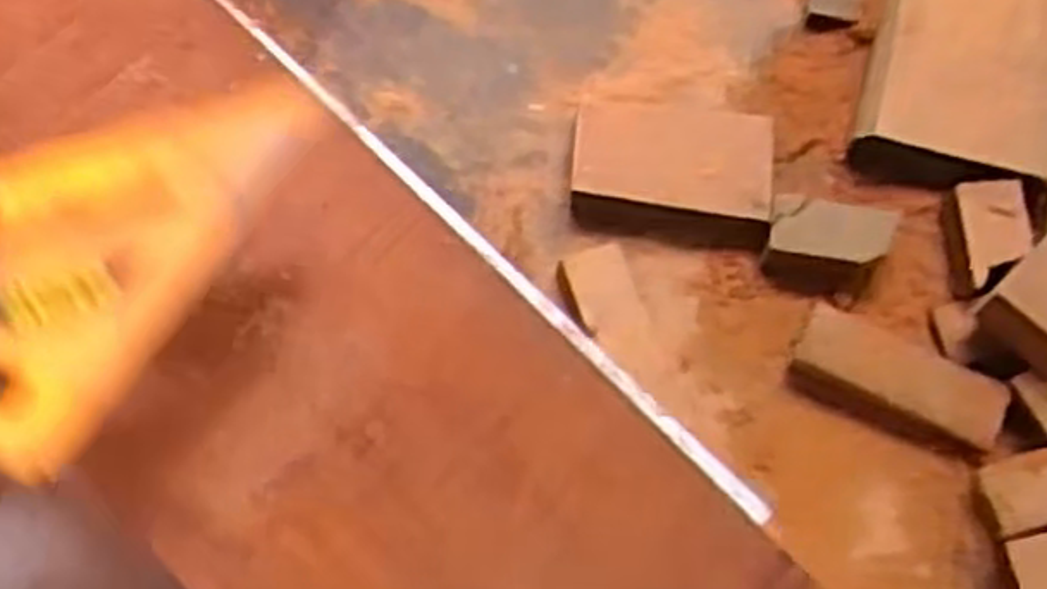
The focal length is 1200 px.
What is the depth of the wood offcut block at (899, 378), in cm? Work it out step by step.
Edges: (796, 341), (1003, 425)
Actual span ≈ 19.7 cm
Span in pixels = √((1003 − 796)² + (425 − 341)²) = 223 px
Depth = focal length × actual span ÷ span in pixels = 1200 × 19.7 ÷ 223 = 106.0 cm
